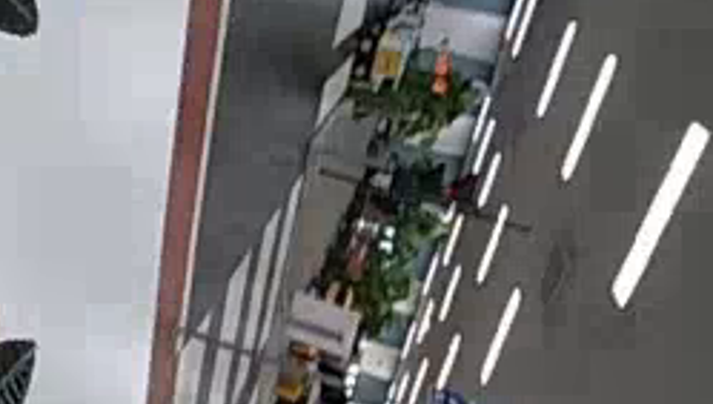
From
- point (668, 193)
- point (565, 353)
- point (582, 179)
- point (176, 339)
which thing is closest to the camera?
point (176, 339)

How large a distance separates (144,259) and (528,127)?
9.053 meters

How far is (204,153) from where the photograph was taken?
334.5cm

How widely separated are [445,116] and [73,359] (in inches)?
376.10

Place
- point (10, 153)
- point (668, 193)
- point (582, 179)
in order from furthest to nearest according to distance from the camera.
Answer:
point (582, 179)
point (668, 193)
point (10, 153)

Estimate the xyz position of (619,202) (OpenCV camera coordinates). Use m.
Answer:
(2.039, -0.005, 5.129)

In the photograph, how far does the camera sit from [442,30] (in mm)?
13941

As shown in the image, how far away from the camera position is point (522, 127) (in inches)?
376.59

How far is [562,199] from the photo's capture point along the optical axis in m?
6.607

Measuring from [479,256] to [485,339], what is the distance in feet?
5.483

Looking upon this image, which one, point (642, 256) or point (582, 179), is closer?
point (642, 256)

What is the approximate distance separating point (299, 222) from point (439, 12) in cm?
829.5

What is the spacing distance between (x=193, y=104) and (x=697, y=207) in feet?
9.873

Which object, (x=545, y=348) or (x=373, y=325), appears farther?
(x=373, y=325)

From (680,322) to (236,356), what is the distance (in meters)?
3.510

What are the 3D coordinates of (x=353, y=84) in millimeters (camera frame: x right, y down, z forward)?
(-66, -1709, 9042)

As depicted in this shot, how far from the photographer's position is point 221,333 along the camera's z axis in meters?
4.890

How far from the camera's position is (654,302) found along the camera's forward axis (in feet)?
13.481

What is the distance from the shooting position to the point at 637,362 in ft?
13.467

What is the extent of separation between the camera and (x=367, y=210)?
11.698 metres

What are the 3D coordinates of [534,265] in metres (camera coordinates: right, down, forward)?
(1.865, 0.668, 6.914)

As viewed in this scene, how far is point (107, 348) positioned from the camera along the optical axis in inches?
23.10
